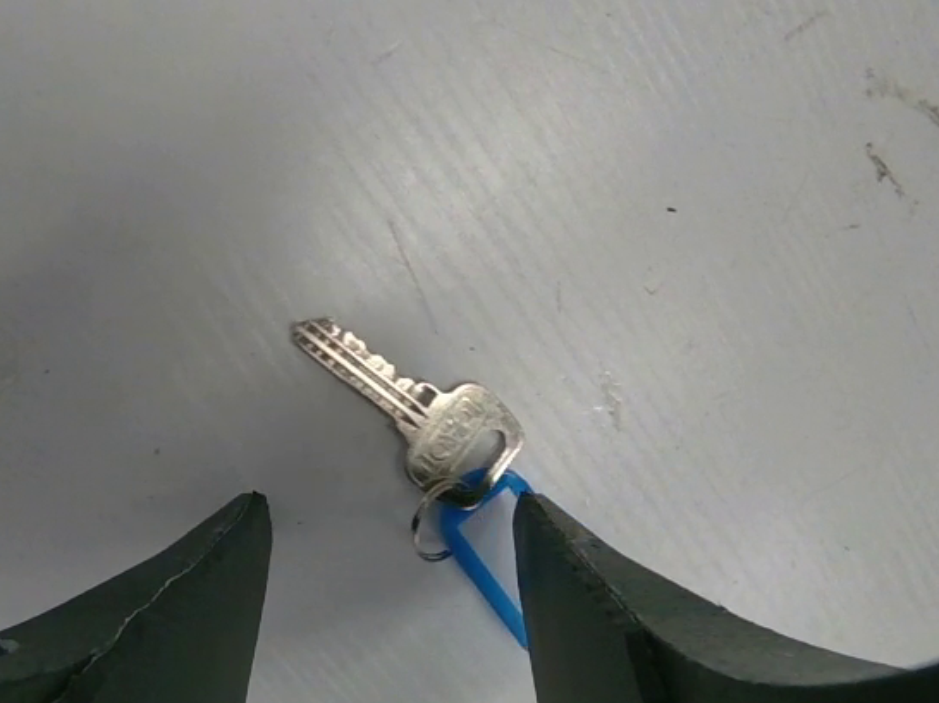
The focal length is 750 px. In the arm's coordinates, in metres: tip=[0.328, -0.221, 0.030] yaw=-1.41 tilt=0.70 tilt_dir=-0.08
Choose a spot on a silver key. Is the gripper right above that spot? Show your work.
Silver key: pixel (405, 396)
Going straight down, the gripper lands at: (385, 494)
Gap right in the image ≈ 0.004 m
Gap up in the image ≈ 0.022 m
Image right, in the arm's axes = (cos(yaw), sin(yaw)) = (cos(-1.41), sin(-1.41)) = (0.160, -0.987)
Image up, in the arm's axes = (-sin(yaw), cos(yaw)) = (0.987, 0.160)
Move = gap right * image right + gap up * image up = 0.004 * (0.160, -0.987) + 0.022 * (0.987, 0.160) = (0.022, 0.000) m
New position = tip + move = (0.328, -0.221) + (0.022, 0.000) = (0.350, -0.221) m
Distance to move = sqrt(0.022^2 + 0.000^2) = 0.022 m
Lined up (within 0.02 m)? 0.022 >= 0.02, so no
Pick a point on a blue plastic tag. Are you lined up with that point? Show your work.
Blue plastic tag: pixel (473, 562)
Going straight down, the gripper lands at: (385, 494)
Gap right in the image ≈ 0.020 m
Gap up in the image ≈ -0.016 m
Image right, in the arm's axes = (cos(yaw), sin(yaw)) = (cos(-1.41), sin(-1.41)) = (0.160, -0.987)
Image up, in the arm's axes = (-sin(yaw), cos(yaw)) = (0.987, 0.160)
Move = gap right * image right + gap up * image up = 0.020 * (0.160, -0.987) + (-0.016) * (0.987, 0.160) = (-0.013, -0.022) m
New position = tip + move = (0.328, -0.221) + (-0.013, -0.022) = (0.315, -0.243) m
Distance to move = sqrt((-0.013)^2 + (-0.022)^2) = 0.026 m
Lined up (within 0.02 m)? 0.026 >= 0.02, so no
